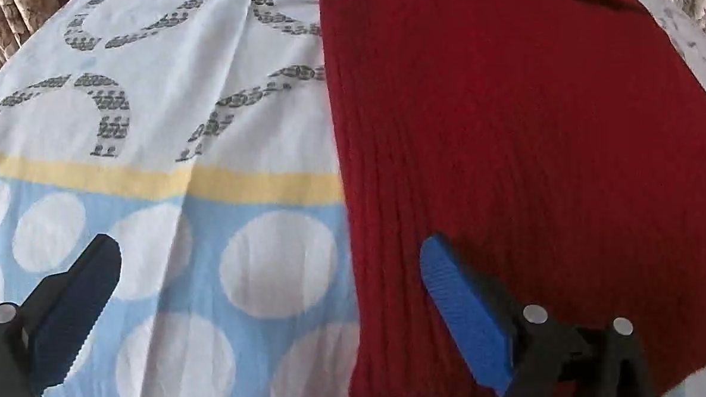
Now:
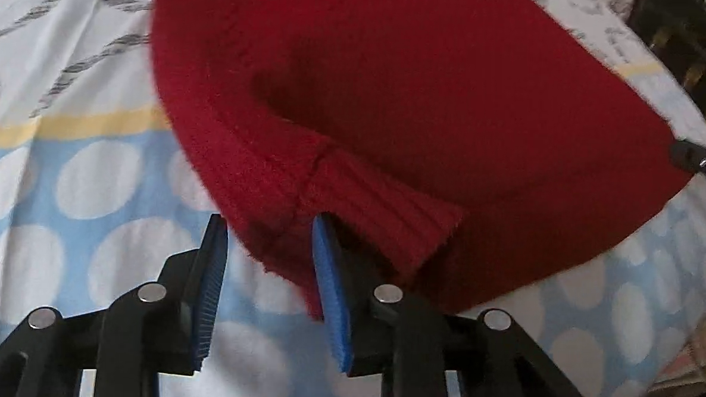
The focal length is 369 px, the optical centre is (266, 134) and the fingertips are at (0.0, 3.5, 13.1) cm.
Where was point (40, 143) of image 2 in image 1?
[194, 202]
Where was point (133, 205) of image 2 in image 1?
[327, 305]
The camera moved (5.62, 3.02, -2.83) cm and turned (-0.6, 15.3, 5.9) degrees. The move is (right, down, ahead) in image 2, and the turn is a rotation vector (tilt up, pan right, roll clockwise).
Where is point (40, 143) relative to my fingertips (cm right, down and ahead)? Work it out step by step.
Same point in image 1: (194, 202)
Lens distortion: large, but it has little effect on this depth
Corrected for the turn = (194, 202) rotated by (0.6, -15.3, -5.9) degrees = (92, 217)
Disparity in y = 217 - 143 = 74 px
Pixels from centre = 217 - 134 = 83 px
Depth = (focal length * move down - pixels from centre * move ahead) / disparity = (369 * 3.02 - 83 * (-2.83)) / 74 = (1114.38 - (-234.89)) / 74 = 1349.27 / 74 = 18.2 cm
Right of the camera ~ -13.0 cm
Down from the camera ~ 0.5 cm
Offset = (right, down, depth) - fingertips = (-13.0, 0.5, 18.2) - (0.0, 3.5, 13.1) = (-13.0, -3.0, 5.1) cm
Between the fingers? no
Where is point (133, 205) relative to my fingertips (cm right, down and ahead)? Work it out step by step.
Same point in image 1: (327, 305)
Lens distortion: too large to triangulate
Estimated depth ~ 15.9 cm
Right of the camera ~ -6.1 cm
Down from the camera ~ 3.3 cm
Offset = (right, down, depth) - fingertips = (-6.1, 3.3, 15.9) - (0.0, 3.5, 13.1) = (-6.1, -0.2, 2.8) cm
Between the fingers? no
